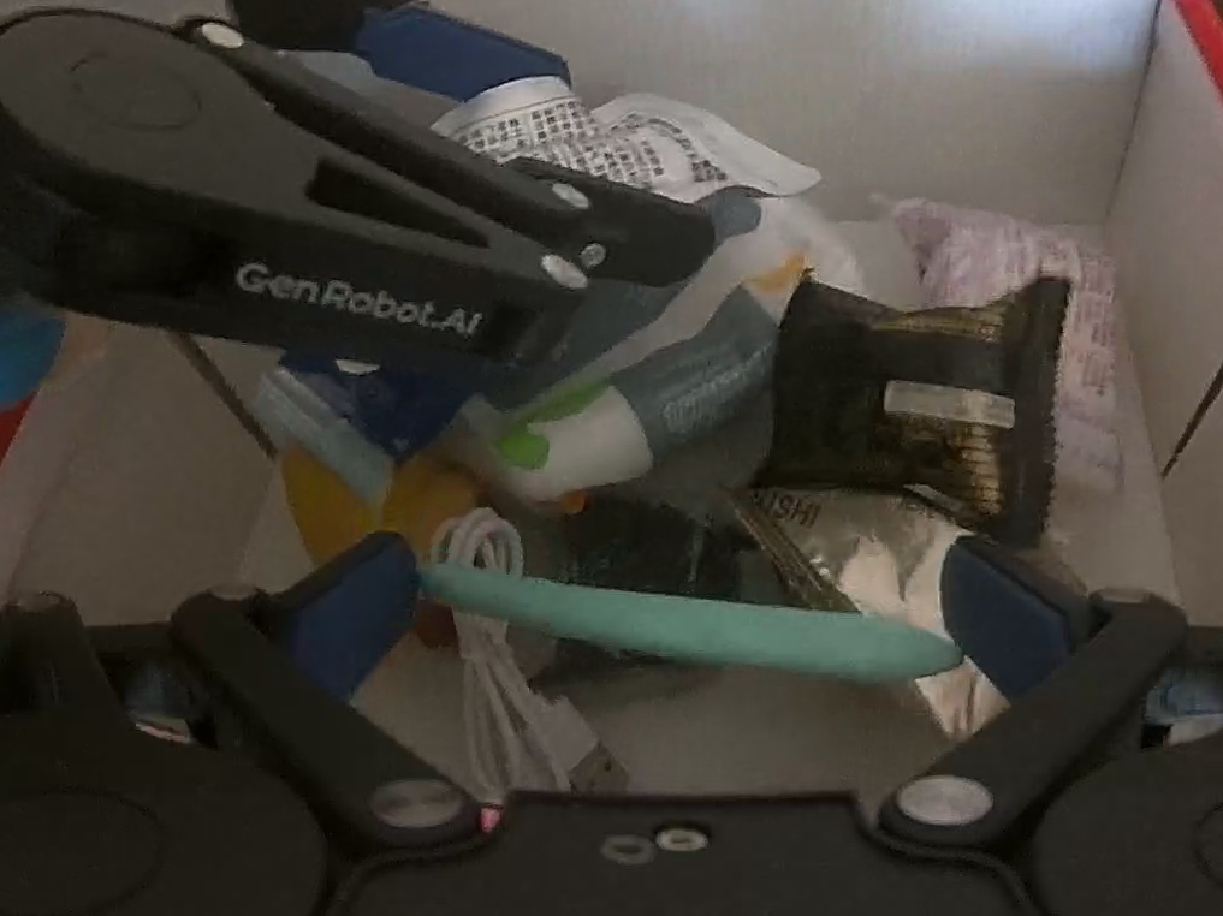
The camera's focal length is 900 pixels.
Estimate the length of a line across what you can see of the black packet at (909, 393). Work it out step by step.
Actual span ≈ 6.2 cm
Edges: (774, 372), (1053, 416)
Span in pixels = √((1053 - 774)² + (416 - 372)²) = 282 px
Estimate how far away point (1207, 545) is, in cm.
18.6
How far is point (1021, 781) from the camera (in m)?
0.058
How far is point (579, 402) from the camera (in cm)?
19.9
